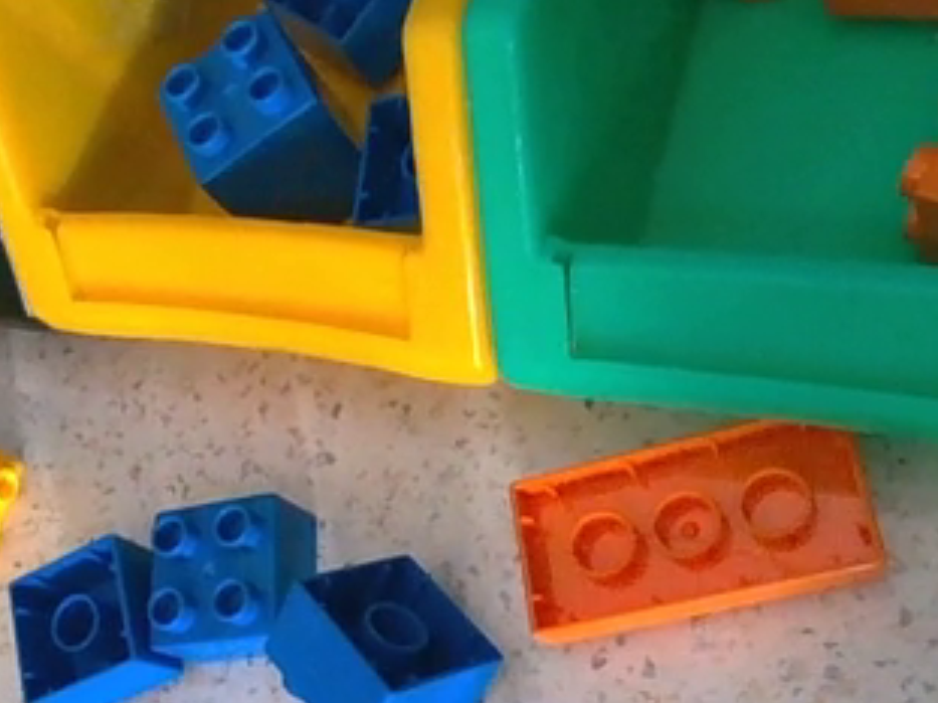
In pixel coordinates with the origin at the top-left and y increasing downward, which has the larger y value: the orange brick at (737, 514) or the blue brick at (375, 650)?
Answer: the blue brick
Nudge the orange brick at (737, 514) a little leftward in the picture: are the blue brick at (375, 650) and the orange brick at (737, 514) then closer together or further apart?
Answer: closer together
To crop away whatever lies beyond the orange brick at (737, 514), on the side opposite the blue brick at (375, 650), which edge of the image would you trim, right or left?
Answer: right
